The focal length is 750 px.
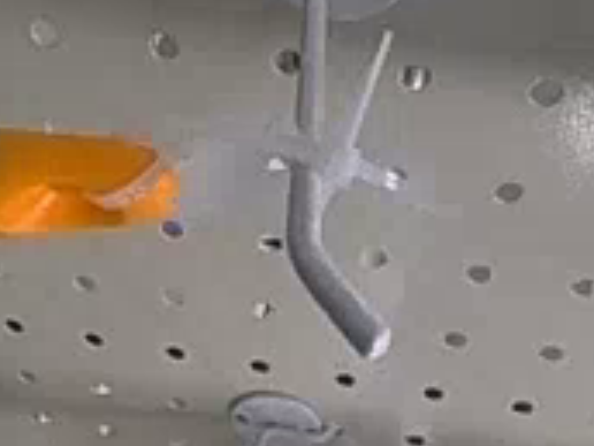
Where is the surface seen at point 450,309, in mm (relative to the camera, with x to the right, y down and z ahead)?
(44, 25, 223)

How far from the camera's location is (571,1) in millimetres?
158

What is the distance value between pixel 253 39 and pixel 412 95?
0.127 ft

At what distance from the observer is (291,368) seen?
0.822ft

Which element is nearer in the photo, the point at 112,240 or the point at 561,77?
the point at 561,77

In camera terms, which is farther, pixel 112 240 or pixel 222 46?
pixel 112 240

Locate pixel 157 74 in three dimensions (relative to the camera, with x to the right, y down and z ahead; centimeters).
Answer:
(-3.4, -3.6, 17.9)

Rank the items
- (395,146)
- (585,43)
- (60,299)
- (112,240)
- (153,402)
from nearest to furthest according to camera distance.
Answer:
(585,43)
(395,146)
(112,240)
(60,299)
(153,402)

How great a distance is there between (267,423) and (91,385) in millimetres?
67

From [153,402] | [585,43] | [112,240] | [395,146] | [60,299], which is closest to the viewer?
[585,43]

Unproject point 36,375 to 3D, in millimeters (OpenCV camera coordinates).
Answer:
(-98, 57, 272)

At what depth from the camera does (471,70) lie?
17.1 centimetres

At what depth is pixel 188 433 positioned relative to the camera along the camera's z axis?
0.286 m

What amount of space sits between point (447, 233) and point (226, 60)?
0.246 ft

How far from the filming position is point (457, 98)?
176 millimetres

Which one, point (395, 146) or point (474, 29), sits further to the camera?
point (395, 146)

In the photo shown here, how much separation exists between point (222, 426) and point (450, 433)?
0.083 m

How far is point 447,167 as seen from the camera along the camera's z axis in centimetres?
18.9

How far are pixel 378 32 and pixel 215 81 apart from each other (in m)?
0.040

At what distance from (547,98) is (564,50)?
1.2 centimetres

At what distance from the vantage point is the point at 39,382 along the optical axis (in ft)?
0.901

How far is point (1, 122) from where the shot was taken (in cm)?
19.4

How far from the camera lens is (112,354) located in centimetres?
25.8
